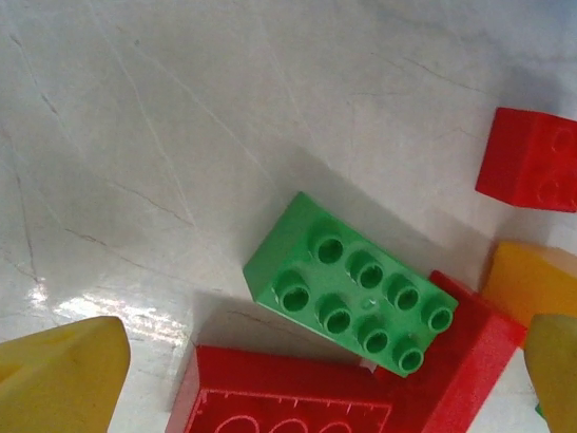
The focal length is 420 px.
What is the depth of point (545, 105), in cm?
15.4
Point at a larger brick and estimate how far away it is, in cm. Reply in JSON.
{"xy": [286, 401], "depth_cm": 12.4}
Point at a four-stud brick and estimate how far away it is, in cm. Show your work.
Location: (539, 158)
Edges: (530, 208), (554, 115)
Size in the image = √((554 - 530)² + (208 - 115)²) = 96 px
True size ≈ 3.1 cm
Depth = focal length × true size / size in the image = 420 × 3.1 / 96 = 13.6 cm
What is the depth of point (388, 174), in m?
0.14
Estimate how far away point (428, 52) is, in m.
0.13
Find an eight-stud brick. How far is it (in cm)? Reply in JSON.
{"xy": [349, 296], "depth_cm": 12.2}
